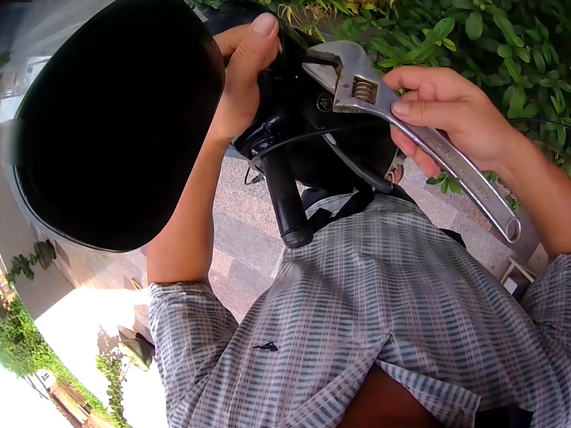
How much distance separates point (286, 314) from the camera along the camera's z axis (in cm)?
23.6

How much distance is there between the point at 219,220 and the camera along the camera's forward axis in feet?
5.46

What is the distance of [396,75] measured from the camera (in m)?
0.18

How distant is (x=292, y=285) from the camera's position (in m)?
0.27

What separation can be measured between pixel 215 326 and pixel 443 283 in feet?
0.88

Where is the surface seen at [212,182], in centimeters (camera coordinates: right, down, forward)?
(-8.0, -3.5, 25.2)

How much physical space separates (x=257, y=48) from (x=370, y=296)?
24.3 cm

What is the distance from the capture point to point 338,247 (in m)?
0.32

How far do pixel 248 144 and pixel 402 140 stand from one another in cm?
18.4

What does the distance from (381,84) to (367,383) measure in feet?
0.84

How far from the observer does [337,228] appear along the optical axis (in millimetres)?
349

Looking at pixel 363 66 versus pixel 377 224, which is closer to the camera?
pixel 363 66

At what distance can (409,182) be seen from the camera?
4.126 ft

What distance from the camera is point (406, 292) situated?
215 millimetres

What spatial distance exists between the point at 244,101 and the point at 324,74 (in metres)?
0.08

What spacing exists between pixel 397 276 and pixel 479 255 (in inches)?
65.37

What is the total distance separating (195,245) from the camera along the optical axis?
275 millimetres

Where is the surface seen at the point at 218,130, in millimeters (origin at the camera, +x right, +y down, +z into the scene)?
(-56, -70, 188)

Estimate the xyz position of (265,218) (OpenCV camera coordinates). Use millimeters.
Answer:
(-125, 29, 1540)
